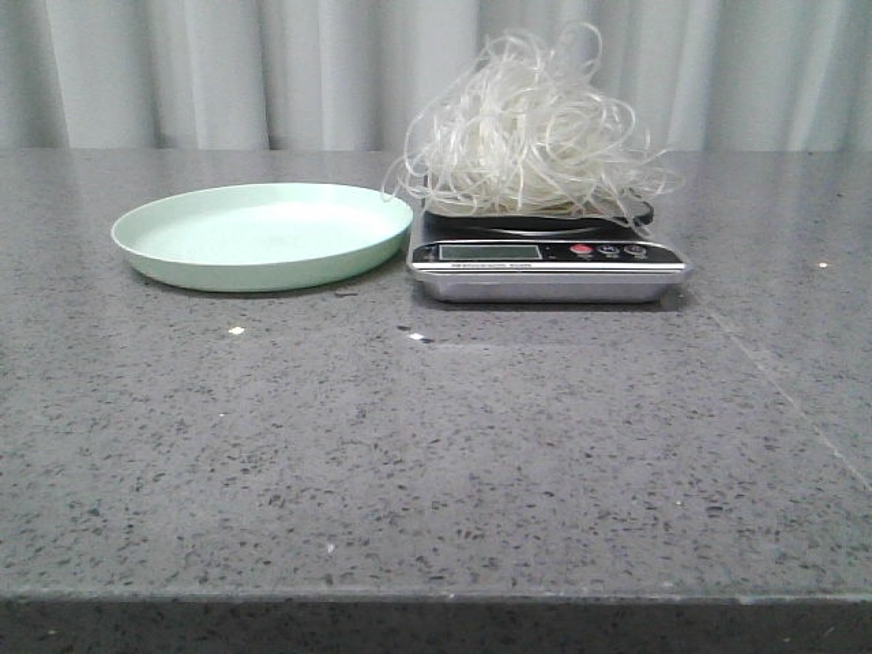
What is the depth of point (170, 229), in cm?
46.1
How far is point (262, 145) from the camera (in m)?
0.777
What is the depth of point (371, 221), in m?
0.489
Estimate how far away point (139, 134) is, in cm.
77.7
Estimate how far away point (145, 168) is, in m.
0.791
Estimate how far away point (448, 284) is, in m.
0.334
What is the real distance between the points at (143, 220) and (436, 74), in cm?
41.5
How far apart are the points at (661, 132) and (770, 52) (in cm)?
15.2
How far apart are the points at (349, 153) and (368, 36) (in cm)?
13.0
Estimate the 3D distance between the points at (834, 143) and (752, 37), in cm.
15.7
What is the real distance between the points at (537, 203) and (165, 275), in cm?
20.5
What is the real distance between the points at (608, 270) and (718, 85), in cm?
58.5
